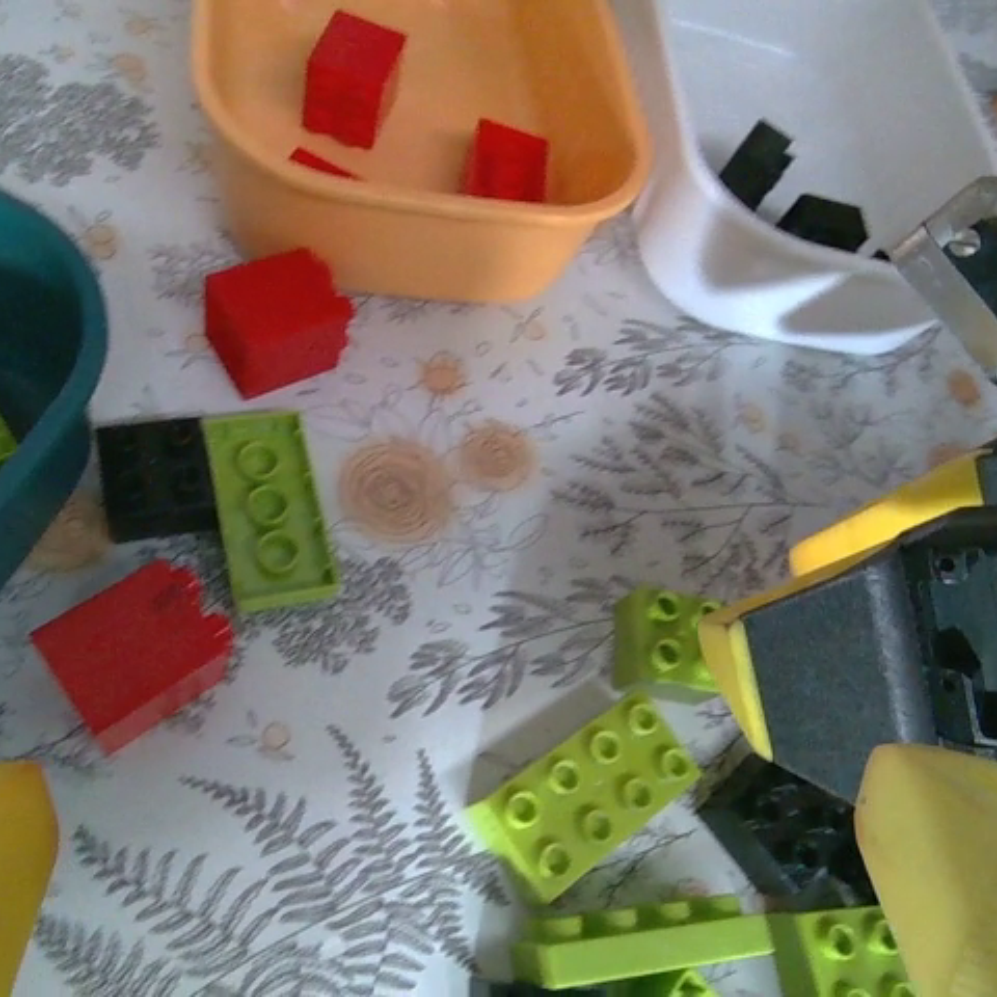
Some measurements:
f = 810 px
1. Can you see if the lime brick seen at (x=590, y=773) is left of the fingertips?
Nope
2. What advance is still needed to bring the fingertips level with the lime brick seen at (x=590, y=773)?
0.107 m
